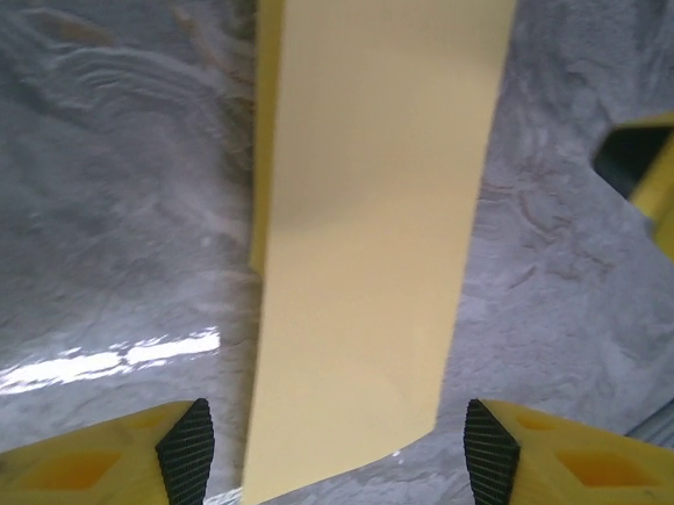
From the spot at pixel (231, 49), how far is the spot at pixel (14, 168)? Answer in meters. approx 0.058 metres
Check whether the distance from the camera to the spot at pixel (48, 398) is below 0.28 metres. Yes.
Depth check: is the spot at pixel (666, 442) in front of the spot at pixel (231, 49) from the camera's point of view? No.
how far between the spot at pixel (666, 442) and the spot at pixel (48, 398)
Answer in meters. Estimated: 0.723 metres.
